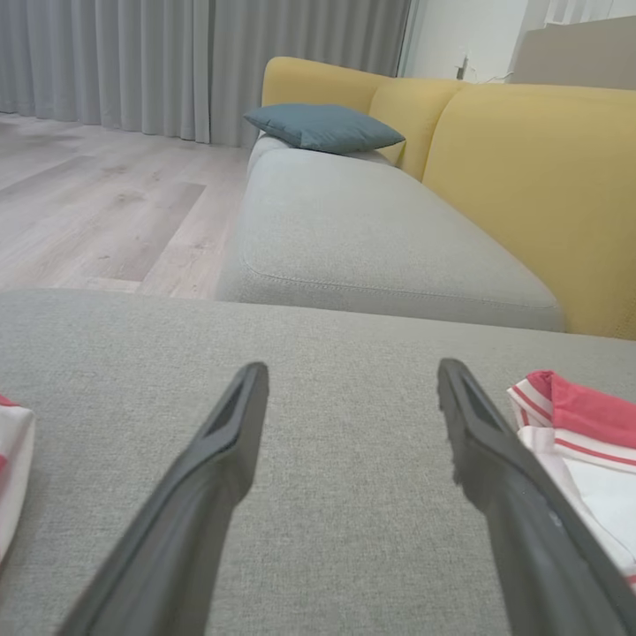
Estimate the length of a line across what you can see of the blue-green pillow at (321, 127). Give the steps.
Actual size ≈ 54.8 cm
Endpoints: (256, 126), (394, 130)
Size in pixels = √((394 − 256)² + (130 − 126)²) = 138 px
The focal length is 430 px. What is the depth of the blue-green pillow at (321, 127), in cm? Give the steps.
Distance = focal length × actual size / size in pixels = 430 × 54.8 / 138 = 170.8 cm
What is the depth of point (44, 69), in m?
2.972
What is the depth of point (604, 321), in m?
0.700
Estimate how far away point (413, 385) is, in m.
0.342
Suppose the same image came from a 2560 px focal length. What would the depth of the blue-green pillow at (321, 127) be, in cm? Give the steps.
Distance = focal length × actual size / size in pixels = 2560 × 54.8 / 138 = 1016.6 cm
